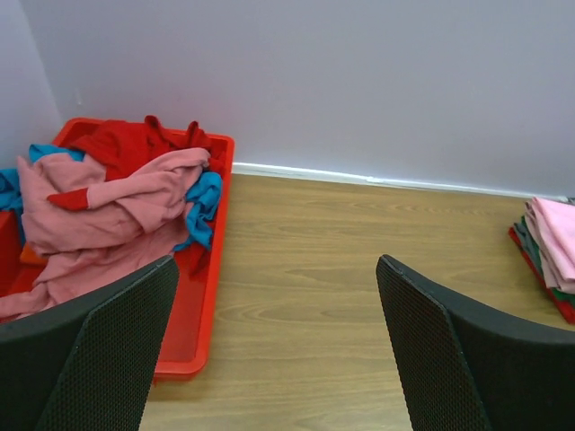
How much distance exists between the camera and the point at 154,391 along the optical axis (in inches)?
16.61

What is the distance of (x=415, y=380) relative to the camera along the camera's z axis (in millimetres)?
105

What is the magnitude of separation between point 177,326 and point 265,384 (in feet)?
0.462

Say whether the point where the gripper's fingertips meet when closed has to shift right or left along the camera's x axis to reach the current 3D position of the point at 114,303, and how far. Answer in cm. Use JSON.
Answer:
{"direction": "left", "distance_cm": 4.2}

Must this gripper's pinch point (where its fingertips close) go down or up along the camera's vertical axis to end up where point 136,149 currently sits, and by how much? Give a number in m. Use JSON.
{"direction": "up", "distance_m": 0.123}

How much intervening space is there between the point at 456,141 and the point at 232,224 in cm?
50.1

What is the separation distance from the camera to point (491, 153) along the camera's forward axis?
0.770 metres

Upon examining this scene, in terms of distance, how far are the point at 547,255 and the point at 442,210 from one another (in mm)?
204

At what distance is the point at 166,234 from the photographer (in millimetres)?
547

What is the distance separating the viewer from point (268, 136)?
0.702 meters

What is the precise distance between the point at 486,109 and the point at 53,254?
0.775 metres

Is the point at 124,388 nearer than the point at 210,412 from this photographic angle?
Yes

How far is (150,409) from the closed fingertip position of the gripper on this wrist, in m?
0.365

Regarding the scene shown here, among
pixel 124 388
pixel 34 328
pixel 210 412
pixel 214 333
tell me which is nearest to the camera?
pixel 34 328

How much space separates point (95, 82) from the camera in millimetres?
601

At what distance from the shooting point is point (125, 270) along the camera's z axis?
19.55 inches

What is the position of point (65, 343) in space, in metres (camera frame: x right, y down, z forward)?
(-0.049, 0.027, 0.076)

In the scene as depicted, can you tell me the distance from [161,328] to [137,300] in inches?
0.98

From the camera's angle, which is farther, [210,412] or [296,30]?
[296,30]

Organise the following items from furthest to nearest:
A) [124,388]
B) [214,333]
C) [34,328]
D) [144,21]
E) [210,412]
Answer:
[144,21] → [214,333] → [210,412] → [124,388] → [34,328]

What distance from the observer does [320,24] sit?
554mm

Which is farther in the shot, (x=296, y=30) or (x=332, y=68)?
(x=332, y=68)

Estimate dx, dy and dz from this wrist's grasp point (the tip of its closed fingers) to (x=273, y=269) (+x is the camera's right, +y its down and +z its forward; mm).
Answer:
(-20, 62, 424)

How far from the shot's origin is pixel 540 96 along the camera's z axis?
671 mm

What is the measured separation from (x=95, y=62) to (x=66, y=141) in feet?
0.458

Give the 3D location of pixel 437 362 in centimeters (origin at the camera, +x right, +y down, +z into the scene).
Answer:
(3.8, 3.7, 9.0)

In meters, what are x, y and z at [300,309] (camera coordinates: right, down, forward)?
(0.016, 0.135, 0.533)
